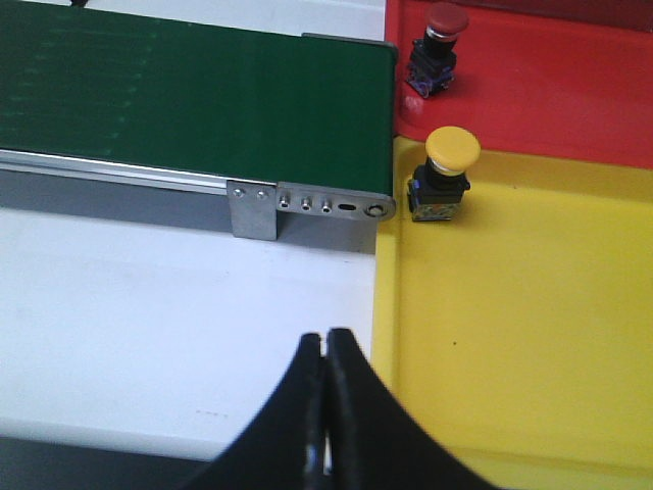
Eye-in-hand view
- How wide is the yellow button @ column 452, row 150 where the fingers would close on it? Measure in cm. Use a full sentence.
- The width of the yellow button @ column 452, row 150 is 3.6 cm.
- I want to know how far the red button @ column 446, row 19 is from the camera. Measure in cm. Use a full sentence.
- The distance between the lens and the red button @ column 446, row 19 is 42.4 cm.
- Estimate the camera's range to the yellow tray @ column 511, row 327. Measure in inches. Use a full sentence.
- The yellow tray @ column 511, row 327 is at a depth of 14.1 in.
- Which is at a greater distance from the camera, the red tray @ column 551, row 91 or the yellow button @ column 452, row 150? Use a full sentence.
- From the camera's viewpoint, the farther of the red tray @ column 551, row 91 and the yellow button @ column 452, row 150 is the red tray.
